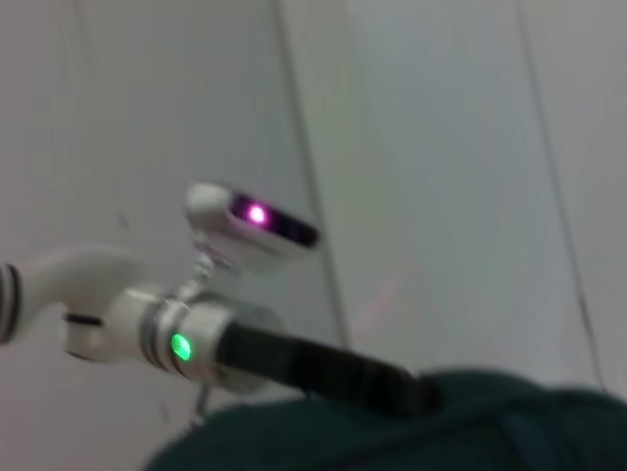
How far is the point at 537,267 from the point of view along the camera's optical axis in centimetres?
81.7

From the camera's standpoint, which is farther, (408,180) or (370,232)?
(370,232)

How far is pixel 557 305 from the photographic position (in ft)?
2.61

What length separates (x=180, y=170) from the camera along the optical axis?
1.47 metres

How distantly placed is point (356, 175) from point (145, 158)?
1.362ft

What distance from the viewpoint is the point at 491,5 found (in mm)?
806

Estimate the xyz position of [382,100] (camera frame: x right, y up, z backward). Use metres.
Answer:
(0.100, 0.195, -1.113)

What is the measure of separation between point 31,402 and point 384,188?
0.78m

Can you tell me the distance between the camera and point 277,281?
149.2cm

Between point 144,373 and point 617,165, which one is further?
point 144,373

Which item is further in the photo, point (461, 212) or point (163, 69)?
point (163, 69)

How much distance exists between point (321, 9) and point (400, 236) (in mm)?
442

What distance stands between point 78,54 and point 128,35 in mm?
97

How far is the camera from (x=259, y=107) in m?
1.49

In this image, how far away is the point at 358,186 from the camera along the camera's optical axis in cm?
131.4

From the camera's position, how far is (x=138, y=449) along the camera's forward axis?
4.904 feet

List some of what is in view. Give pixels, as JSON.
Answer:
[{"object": "bag", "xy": [437, 470]}]

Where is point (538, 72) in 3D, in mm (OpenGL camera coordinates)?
(220, 160, -752)
